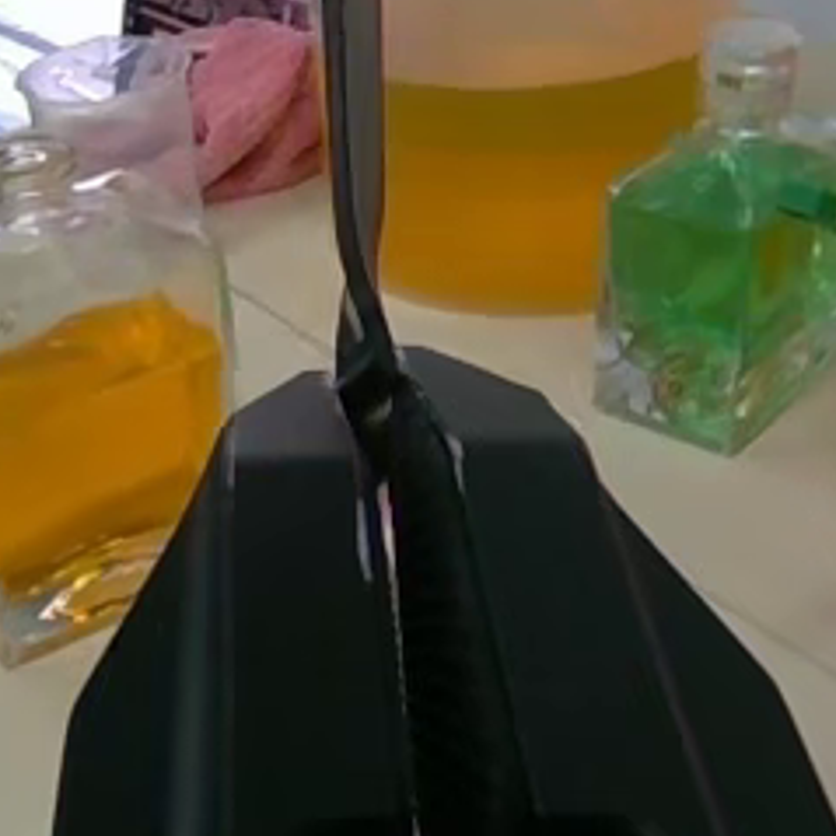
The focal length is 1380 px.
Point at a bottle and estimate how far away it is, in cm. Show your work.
Pixel: (729, 306)
Endpoints: (712, 447), (755, 19)
Span in pixels = √((755 - 712)² + (447 - 19)²) = 430 px
True span ≈ 14.3 cm
Depth = focal length · true span / span in pixels = 1380 · 14.3 / 430 = 45.9 cm
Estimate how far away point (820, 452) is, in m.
0.446
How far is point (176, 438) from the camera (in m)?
0.417
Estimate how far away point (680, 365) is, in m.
0.455
